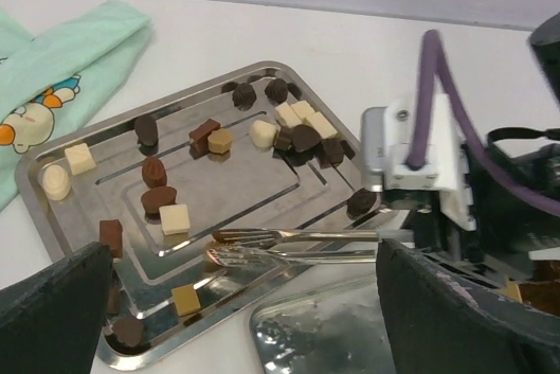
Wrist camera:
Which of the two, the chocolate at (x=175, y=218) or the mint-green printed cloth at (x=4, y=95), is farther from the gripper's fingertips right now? The mint-green printed cloth
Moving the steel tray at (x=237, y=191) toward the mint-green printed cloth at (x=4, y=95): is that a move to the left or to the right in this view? Left
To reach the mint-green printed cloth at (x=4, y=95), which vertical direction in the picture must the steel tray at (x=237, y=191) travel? Up
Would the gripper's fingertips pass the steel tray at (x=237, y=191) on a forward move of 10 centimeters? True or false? False
